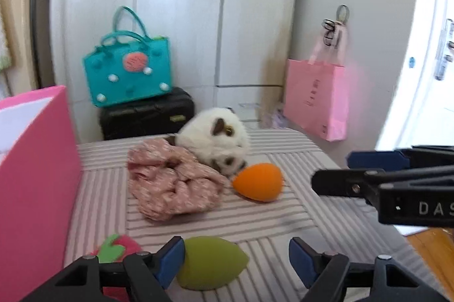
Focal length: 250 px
Moving the tall pink box near <41, 176> horizontally to reach the green egg-shaped sponge near <213, 261>: right or left?
Answer: right
I need to know whether the orange sponge near <259, 182> is too wide for fingers that open to 10 cm. Is it?
Answer: No
Relative to the orange sponge near <259, 182>, is the green egg-shaped sponge near <213, 261> farther from or closer to the camera?
Answer: closer
State whether the tall pink box near <41, 176> lies to the right or left of the pink paper bag near <316, 96> as seen in the image.
Answer: left
In image coordinates, is the tall pink box near <41, 176> located right or left of the orange sponge near <259, 182>?
Answer: left
i need to know: does the pink paper bag near <316, 96> go farther from the camera or closer to the camera when it's moved to the tall pink box near <41, 176>?
Answer: closer
